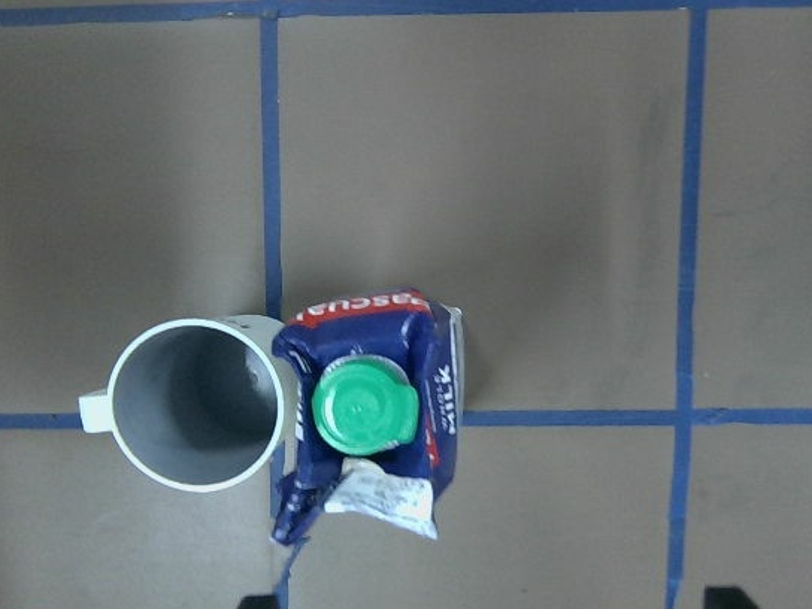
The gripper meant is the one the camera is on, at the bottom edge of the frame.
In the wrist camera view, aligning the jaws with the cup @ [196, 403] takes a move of 154 mm to the left and 1 mm up.
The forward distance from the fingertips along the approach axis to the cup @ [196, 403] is 250 mm.
